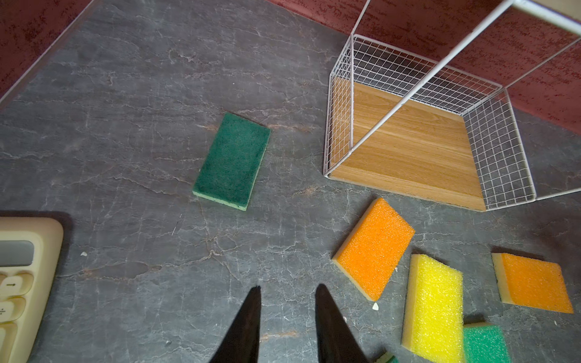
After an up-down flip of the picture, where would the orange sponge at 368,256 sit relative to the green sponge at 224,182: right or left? right
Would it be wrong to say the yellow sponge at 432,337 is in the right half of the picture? no
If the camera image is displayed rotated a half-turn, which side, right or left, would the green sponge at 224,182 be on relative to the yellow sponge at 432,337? right
